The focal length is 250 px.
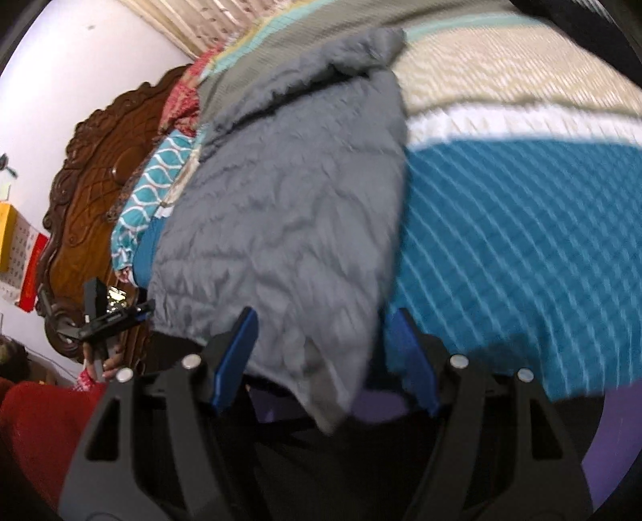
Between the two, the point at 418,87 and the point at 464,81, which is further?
the point at 418,87

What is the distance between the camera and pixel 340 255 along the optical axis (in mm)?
163

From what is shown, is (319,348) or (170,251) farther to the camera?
(170,251)

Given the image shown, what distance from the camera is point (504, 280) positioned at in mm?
123

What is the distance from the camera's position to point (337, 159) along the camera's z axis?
0.215 meters

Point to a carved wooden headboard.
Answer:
[100,192]

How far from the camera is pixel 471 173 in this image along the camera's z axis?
16.8 centimetres

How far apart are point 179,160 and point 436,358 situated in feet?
3.413

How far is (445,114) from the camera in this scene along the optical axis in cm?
20.4

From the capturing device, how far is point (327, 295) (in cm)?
15.7

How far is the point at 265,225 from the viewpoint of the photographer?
0.732 ft

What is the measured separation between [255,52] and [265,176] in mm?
711

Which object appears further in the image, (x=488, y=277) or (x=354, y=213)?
(x=354, y=213)

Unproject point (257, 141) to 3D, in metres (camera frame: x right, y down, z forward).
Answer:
(-0.102, -0.178, 0.339)

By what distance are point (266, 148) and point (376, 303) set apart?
26.4 cm

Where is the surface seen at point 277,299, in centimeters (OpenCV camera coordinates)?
(-3.5, 3.1, 18.3)

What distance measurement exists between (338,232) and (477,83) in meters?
0.251

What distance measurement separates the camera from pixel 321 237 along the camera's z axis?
176mm
